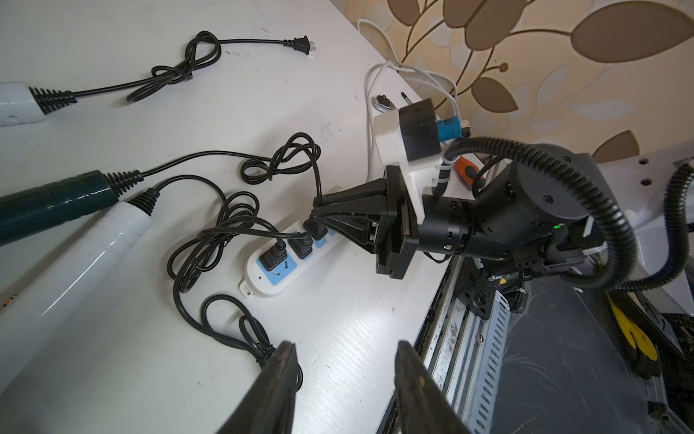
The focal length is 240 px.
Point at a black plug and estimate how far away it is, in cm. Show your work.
Location: (273, 256)
Opposite edges: (263, 266), (285, 246)
Span in pixels = √((285 − 263)² + (266 − 246)²) = 30 px
Real span ≈ 3.2 cm
Distance from the camera = focal length × real span / span in pixels = 240 × 3.2 / 30 = 25.6 cm
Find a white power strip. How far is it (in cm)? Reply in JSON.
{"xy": [264, 282], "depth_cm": 26.7}
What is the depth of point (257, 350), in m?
0.249
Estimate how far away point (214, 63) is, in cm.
36.1
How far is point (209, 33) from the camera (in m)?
0.365
